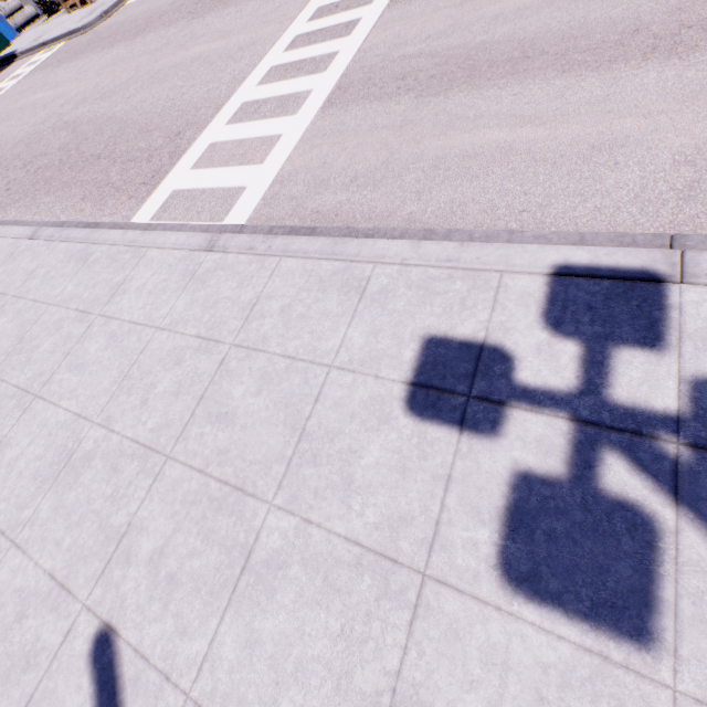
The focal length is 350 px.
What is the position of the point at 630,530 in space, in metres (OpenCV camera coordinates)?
(1.60, 1.03, 2.05)

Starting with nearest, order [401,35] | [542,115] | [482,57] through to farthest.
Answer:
[542,115] → [482,57] → [401,35]

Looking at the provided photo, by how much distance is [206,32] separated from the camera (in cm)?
1169

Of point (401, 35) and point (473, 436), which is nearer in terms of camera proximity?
point (473, 436)

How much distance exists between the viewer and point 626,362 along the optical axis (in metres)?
2.49

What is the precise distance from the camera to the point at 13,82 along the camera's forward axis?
64.0ft

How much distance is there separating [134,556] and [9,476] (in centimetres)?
220

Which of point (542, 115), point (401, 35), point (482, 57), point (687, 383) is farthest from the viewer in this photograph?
point (401, 35)

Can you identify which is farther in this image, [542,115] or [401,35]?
[401,35]

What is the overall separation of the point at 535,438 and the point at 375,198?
3.61 metres

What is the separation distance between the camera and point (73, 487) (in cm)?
353

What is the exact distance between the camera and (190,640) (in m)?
2.50

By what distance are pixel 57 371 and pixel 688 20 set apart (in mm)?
9200

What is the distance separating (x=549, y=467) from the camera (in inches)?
91.7

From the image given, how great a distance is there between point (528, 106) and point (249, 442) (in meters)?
5.36

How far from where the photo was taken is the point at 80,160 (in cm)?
930

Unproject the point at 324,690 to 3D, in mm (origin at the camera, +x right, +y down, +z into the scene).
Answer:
(-176, 2034, 2131)

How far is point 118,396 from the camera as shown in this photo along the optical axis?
3982 millimetres

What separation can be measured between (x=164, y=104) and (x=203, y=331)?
8.95m

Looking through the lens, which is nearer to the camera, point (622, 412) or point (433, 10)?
point (622, 412)

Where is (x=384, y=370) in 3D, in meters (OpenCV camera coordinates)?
(0.27, 0.15, 3.07)

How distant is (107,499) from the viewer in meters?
3.33

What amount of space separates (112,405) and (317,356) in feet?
8.12
